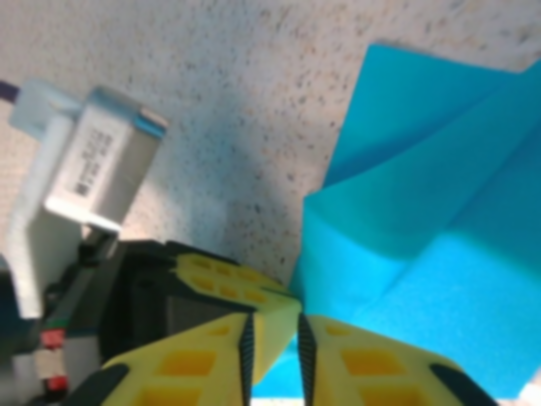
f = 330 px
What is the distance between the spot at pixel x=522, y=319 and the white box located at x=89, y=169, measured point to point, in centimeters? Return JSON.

{"answer_cm": 14.6}

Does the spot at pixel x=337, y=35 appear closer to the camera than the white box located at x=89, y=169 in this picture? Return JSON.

{"answer": false}

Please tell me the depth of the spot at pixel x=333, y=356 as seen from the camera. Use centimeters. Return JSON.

{"answer_cm": 6.5}

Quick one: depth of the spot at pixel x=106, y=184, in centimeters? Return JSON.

{"answer_cm": 9.9}

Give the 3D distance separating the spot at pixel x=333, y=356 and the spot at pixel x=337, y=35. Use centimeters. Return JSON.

{"answer_cm": 12.2}

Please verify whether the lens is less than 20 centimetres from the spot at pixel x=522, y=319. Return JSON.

{"answer": true}

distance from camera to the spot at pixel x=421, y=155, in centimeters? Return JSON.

{"answer_cm": 11.7}

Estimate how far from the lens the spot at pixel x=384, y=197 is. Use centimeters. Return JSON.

{"answer_cm": 12.8}

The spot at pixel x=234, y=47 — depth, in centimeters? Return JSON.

{"answer_cm": 16.7}

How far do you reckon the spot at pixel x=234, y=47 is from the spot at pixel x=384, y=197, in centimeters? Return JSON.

{"answer_cm": 10.7}

